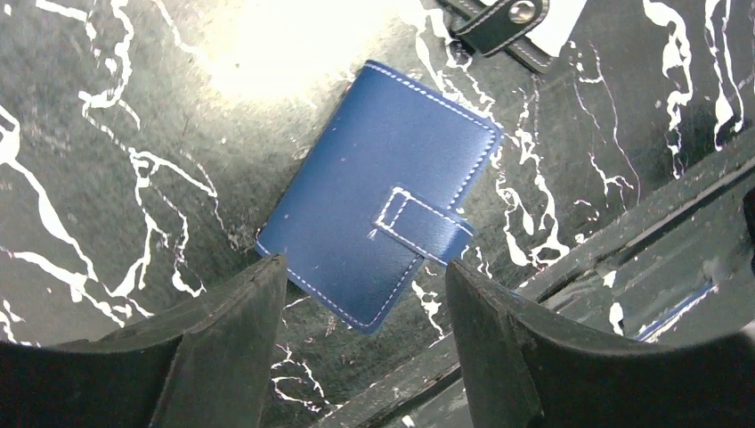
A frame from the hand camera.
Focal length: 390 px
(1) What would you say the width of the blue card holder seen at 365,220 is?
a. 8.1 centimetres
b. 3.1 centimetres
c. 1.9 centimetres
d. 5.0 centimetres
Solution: a
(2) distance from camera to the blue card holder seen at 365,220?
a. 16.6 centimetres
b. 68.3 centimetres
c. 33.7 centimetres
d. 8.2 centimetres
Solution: a
